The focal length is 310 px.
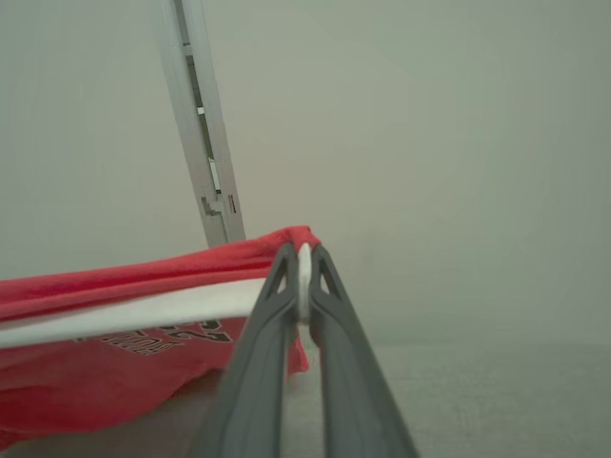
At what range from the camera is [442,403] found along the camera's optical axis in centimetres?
28.7

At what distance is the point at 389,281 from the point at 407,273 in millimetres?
34

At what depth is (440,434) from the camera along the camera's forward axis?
0.848 feet

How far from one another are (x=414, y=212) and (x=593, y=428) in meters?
0.326

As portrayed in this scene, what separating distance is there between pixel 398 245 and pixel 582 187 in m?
0.291

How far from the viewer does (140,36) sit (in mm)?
421

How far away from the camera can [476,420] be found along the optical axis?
267 millimetres

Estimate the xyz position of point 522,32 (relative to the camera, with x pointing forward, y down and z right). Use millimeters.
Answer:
(417, -262, 289)

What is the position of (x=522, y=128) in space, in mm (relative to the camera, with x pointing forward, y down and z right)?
(463, -147, 316)

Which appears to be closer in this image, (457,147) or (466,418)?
(466,418)

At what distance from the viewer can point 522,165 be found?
1.582ft

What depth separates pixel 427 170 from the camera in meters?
0.486

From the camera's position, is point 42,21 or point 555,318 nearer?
point 42,21

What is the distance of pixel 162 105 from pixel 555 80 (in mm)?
561

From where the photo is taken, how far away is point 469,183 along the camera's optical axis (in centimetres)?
49.3

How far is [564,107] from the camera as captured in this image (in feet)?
1.480

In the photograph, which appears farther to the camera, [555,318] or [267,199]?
[555,318]
